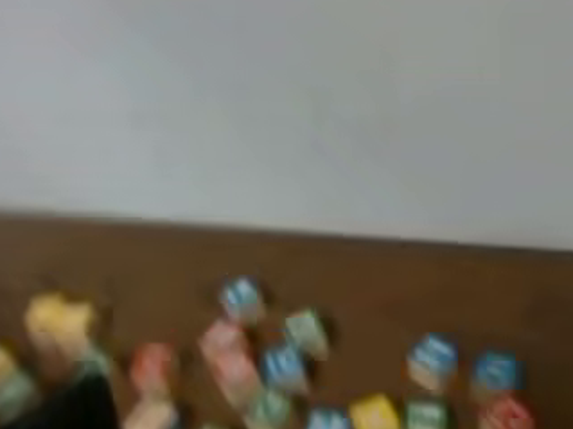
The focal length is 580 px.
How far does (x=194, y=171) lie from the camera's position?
68.6 cm

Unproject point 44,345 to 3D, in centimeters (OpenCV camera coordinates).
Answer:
(-23.1, 12.7, 62.4)

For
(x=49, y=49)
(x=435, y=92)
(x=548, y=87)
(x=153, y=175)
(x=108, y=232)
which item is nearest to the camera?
(x=548, y=87)

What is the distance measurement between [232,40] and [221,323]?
0.907 ft

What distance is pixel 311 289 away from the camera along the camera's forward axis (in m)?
0.615

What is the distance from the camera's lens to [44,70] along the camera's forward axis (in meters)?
0.669

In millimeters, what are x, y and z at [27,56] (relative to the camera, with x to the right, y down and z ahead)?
(-266, -167, 664)

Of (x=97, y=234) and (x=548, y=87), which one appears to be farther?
(x=97, y=234)

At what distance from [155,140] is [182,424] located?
30.8 cm

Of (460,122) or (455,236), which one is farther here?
(455,236)

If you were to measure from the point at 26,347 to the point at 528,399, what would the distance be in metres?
0.489

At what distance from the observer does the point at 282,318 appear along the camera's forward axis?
592mm

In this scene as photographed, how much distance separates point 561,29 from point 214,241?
446 mm

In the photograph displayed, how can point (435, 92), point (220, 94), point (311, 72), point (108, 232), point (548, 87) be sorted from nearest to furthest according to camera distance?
1. point (548, 87)
2. point (435, 92)
3. point (311, 72)
4. point (220, 94)
5. point (108, 232)

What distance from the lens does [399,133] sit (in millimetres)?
561

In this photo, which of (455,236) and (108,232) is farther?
(108,232)

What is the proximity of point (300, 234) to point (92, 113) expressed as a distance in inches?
10.39

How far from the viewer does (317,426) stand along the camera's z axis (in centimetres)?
45.5

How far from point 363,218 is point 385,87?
0.543 feet

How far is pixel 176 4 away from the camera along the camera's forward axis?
0.562m

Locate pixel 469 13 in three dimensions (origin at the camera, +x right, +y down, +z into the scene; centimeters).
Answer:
(15.3, -16.9, 46.5)

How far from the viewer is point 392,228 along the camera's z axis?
25.26 inches

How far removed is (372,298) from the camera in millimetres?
587
